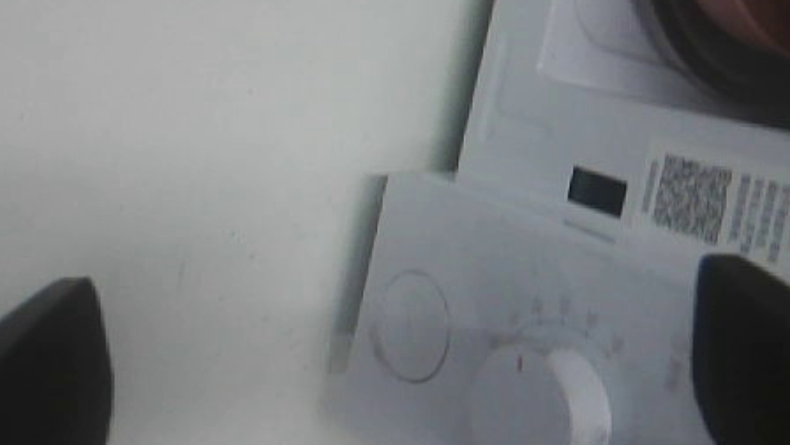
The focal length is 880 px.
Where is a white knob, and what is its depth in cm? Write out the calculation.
Pixel: (538, 403)
Opposite edges: (471, 415), (611, 415)
Span in pixels = 611 - 471 = 140 px
Real span ≈ 3.9 cm
Distance = focal length · real span / span in pixels = 880 · 3.9 / 140 = 24.5 cm
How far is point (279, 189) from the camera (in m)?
0.311
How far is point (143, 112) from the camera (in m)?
0.271
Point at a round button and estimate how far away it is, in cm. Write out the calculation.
Pixel: (413, 316)
Opposite edges: (410, 271), (410, 380)
Span in pixels = 380 - 271 = 109 px
Real span ≈ 3.6 cm
Distance = focal length · real span / span in pixels = 880 · 3.6 / 109 = 29.1 cm
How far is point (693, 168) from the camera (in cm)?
23.7
